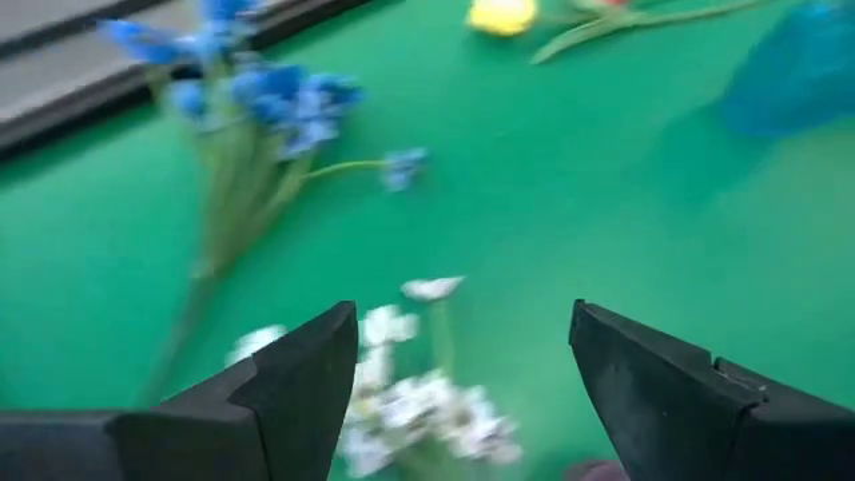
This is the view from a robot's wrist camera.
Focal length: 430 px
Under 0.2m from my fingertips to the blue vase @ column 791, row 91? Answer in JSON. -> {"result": false}
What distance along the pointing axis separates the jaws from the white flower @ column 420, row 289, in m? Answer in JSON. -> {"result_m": 0.149}
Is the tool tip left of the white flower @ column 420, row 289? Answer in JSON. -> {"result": false}
